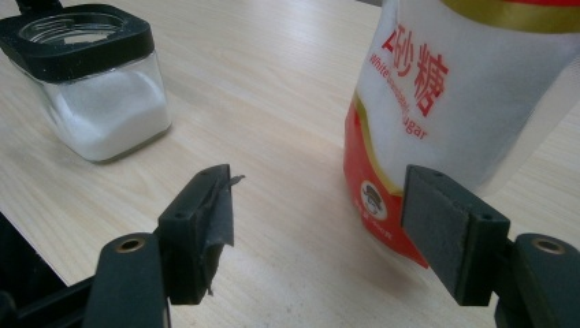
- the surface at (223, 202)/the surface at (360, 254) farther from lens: surface at (360, 254)
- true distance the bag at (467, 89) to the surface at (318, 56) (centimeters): 28.3
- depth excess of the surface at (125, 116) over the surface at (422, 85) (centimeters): 8.7
